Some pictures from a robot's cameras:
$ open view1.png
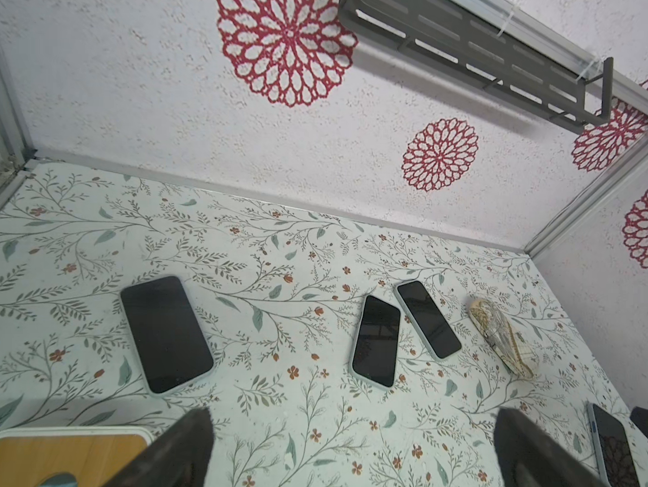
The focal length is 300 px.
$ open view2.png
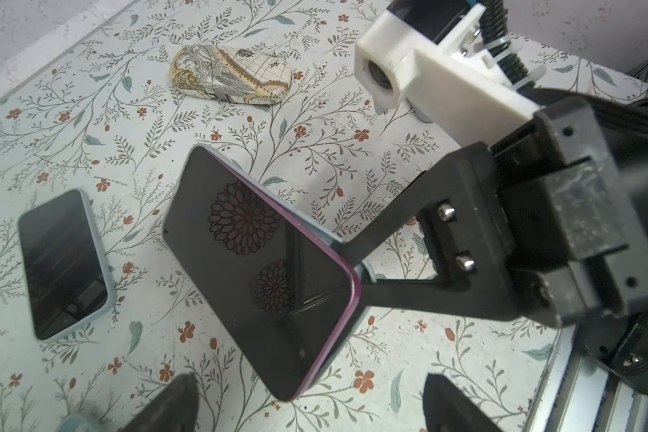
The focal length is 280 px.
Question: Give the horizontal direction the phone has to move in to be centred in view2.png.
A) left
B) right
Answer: B

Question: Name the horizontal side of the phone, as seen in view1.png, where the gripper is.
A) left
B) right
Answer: B

